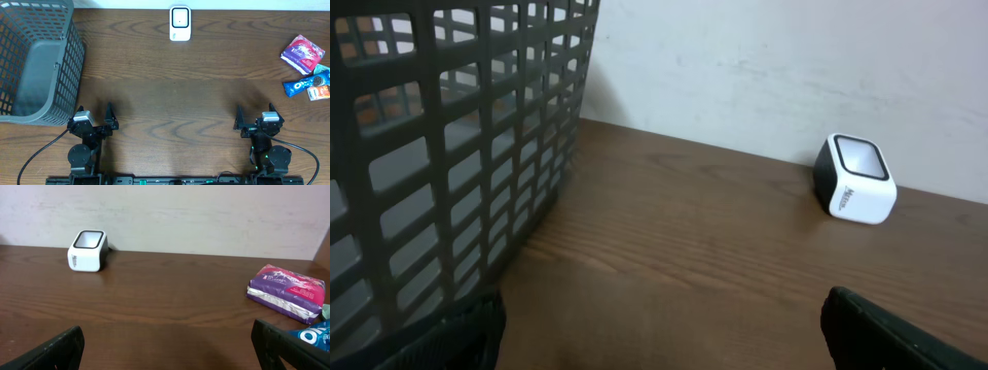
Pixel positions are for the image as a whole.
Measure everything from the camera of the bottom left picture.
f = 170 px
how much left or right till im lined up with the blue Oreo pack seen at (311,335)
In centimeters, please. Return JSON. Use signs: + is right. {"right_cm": 23.8}
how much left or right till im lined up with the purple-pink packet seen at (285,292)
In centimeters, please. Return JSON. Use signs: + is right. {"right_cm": 24.9}
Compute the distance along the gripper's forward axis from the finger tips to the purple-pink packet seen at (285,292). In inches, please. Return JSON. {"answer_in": 8.9}
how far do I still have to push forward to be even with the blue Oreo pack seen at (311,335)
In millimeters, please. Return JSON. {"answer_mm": 135}
